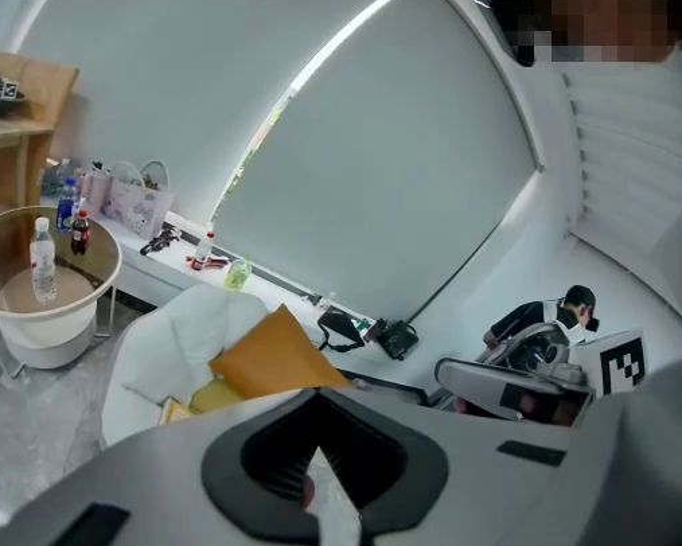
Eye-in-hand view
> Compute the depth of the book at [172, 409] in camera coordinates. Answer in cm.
36.2
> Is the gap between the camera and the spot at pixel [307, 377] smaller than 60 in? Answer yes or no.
yes
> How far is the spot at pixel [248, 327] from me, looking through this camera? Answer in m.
0.737
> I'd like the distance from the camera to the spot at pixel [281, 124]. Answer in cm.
80.0
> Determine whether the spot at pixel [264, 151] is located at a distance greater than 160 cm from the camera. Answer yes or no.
no
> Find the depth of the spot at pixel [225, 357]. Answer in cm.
60.1
